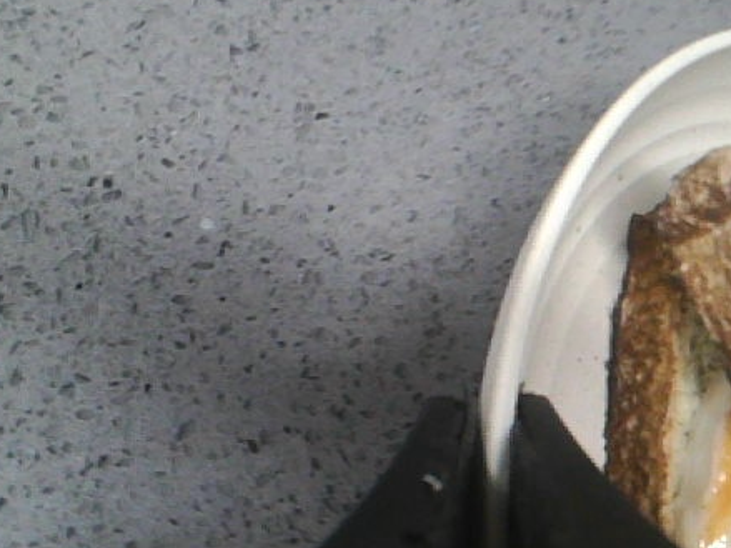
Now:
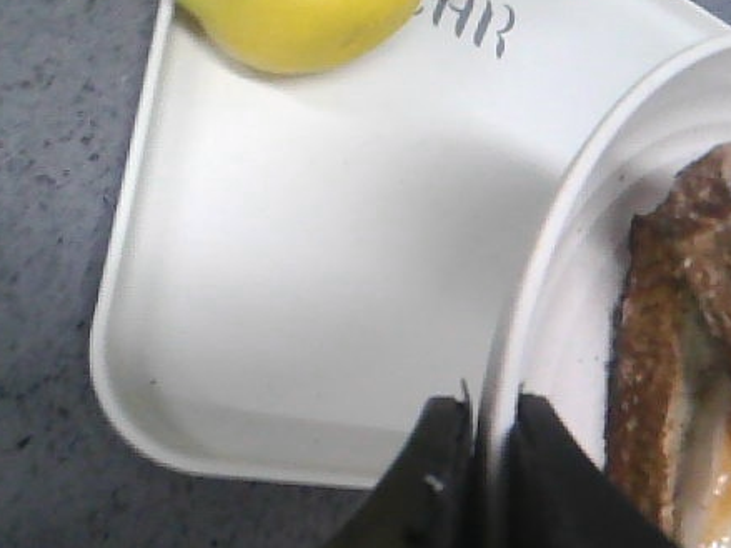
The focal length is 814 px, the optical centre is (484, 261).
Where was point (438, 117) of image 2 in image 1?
out of view
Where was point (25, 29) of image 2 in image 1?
out of view
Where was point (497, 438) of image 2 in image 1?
moved
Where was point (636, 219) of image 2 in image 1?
moved
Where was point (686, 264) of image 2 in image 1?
moved
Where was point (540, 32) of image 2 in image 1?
out of view
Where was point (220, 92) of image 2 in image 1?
out of view
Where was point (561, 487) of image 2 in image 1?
on the gripper
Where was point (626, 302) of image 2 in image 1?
moved
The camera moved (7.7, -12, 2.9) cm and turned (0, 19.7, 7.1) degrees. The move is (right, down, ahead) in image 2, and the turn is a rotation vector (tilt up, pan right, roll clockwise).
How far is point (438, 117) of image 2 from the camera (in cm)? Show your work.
Match in image 1: out of view, so can't triangulate
Depth ≈ 32.3 cm
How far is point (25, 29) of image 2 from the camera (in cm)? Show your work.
Match in image 1: out of view, so can't triangulate
Depth ≈ 23.5 cm
